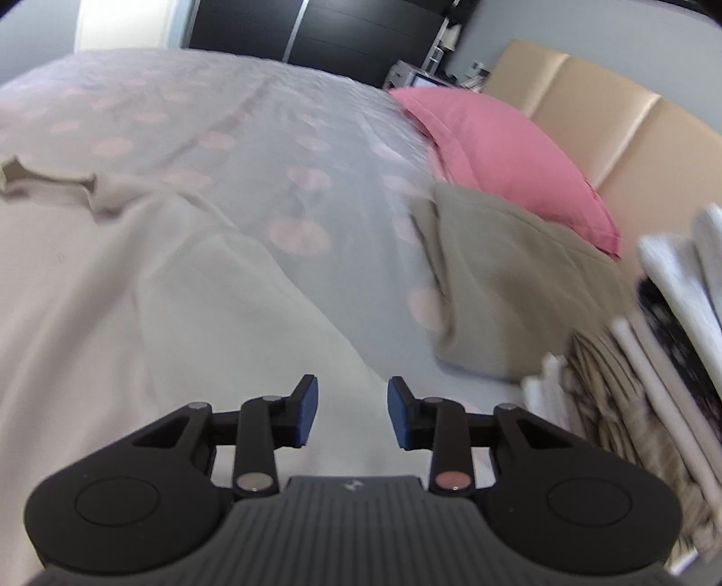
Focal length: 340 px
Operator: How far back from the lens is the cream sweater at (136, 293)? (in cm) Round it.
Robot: 24
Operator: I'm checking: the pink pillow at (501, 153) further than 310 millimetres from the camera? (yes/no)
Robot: yes
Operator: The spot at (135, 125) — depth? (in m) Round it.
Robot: 0.43
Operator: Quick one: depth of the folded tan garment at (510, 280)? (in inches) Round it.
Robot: 14
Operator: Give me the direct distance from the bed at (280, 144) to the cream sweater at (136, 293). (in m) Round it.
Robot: 0.39
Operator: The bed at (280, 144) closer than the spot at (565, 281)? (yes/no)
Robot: no
